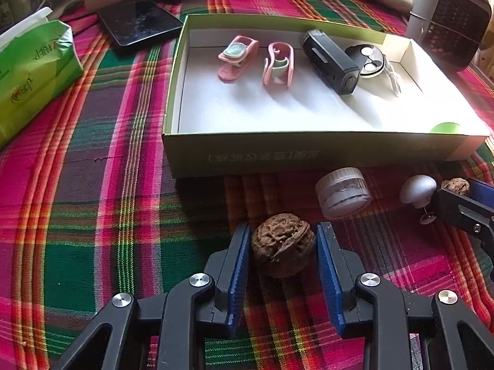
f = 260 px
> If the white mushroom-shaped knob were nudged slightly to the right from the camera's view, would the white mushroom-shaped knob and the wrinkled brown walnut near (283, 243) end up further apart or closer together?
Further apart.
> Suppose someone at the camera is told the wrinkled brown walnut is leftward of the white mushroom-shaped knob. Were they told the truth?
Yes.
